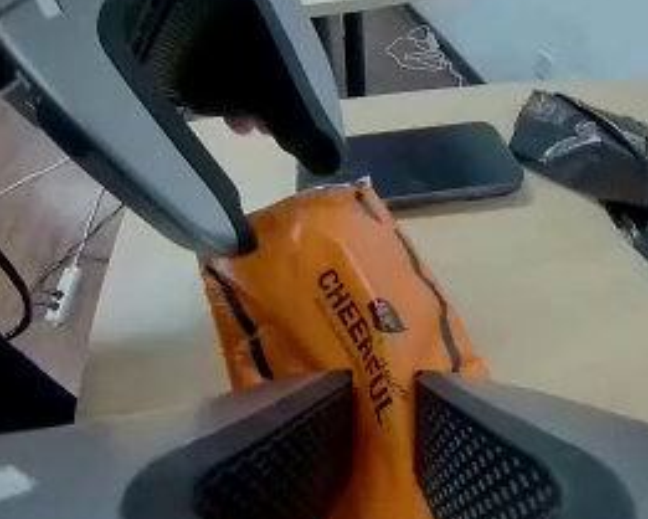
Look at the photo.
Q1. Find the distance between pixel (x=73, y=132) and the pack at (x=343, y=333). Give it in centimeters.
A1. Around 10.1 cm.

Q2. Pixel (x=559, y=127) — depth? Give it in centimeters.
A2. Around 23.1 cm.

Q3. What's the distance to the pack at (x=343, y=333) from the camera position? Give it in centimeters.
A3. Around 12.9 cm.

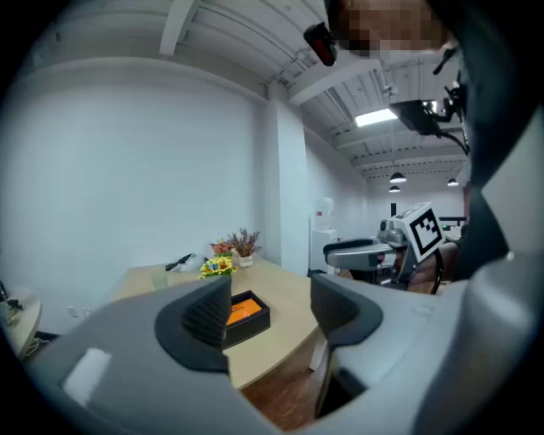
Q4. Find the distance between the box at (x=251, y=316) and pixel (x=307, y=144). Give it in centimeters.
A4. Around 249.7 cm.

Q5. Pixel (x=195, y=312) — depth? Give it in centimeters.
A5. Around 4.9 cm.

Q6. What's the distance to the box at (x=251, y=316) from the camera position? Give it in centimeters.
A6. Around 31.9 cm.

